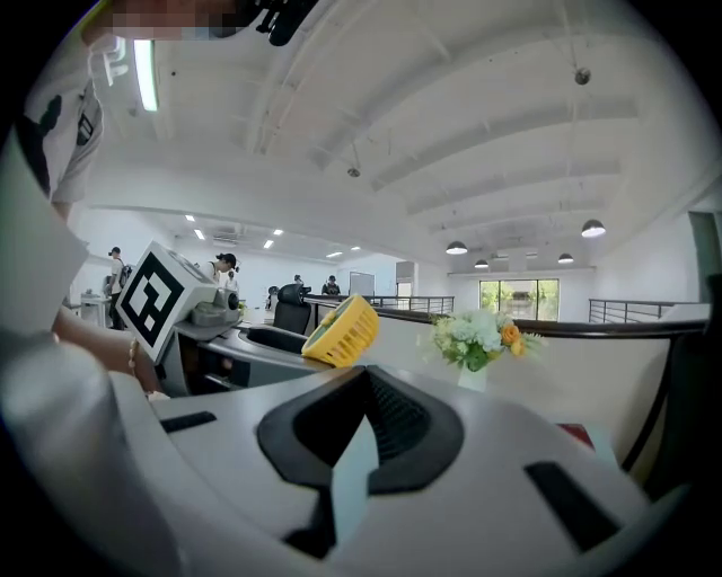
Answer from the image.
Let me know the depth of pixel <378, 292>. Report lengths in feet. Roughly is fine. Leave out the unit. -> 18
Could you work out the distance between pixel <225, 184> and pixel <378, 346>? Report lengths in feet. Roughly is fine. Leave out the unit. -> 10
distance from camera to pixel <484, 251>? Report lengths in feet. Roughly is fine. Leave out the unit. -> 17
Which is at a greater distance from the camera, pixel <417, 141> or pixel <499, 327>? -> pixel <417, 141>
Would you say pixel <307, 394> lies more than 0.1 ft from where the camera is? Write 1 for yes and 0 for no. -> 1
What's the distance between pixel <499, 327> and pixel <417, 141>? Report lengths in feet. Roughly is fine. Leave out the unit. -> 11
